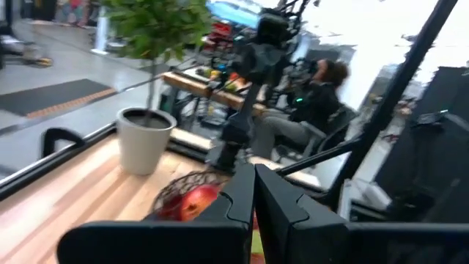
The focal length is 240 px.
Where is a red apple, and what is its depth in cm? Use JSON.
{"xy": [199, 198], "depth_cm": 37.0}
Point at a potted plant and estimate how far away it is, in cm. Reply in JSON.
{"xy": [157, 25], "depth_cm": 43.1}
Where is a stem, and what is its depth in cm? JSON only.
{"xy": [150, 97], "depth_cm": 56.4}
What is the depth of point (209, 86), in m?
1.732
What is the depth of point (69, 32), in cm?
524.1
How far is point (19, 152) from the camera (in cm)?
171.5
